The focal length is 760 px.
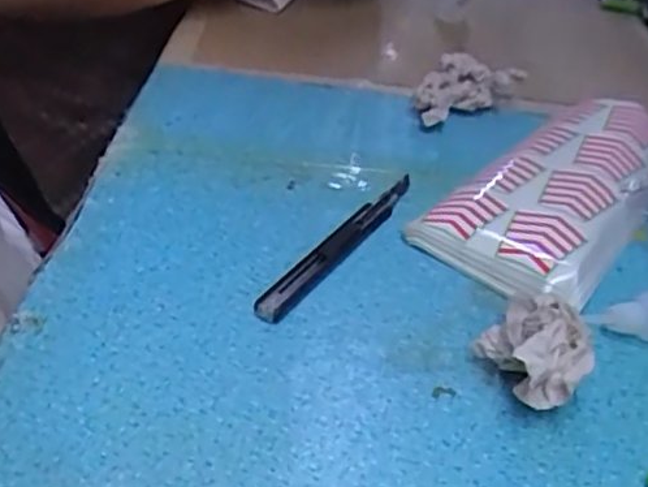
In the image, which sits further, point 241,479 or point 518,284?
point 518,284

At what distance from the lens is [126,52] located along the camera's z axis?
65.6cm

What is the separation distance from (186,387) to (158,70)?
287 millimetres

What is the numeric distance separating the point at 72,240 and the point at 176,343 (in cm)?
9.6

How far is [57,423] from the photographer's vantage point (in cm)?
32.0

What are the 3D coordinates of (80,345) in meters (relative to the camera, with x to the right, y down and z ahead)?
(-0.113, 0.048, 0.355)

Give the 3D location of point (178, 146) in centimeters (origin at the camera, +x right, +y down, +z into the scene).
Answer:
(-9.3, -6.2, 49.2)

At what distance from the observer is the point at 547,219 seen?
17.29 inches

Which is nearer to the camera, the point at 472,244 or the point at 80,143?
the point at 472,244

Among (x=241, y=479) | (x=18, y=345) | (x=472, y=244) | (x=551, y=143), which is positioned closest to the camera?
(x=241, y=479)

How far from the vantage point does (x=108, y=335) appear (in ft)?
1.189

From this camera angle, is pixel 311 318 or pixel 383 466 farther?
pixel 311 318

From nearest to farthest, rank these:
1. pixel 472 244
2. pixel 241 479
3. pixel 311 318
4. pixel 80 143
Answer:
pixel 241 479
pixel 311 318
pixel 472 244
pixel 80 143

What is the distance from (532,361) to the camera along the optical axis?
328 mm

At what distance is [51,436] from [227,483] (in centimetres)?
7.5

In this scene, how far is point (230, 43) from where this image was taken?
0.837 metres

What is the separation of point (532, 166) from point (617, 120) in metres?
0.103

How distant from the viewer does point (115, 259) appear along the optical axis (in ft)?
1.330

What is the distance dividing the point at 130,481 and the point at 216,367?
6.9 cm

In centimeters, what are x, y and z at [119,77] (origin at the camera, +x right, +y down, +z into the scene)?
(-17.7, -14.3, 66.2)

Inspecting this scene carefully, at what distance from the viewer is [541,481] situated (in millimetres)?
326

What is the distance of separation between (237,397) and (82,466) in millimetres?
72

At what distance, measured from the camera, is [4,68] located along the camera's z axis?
661mm
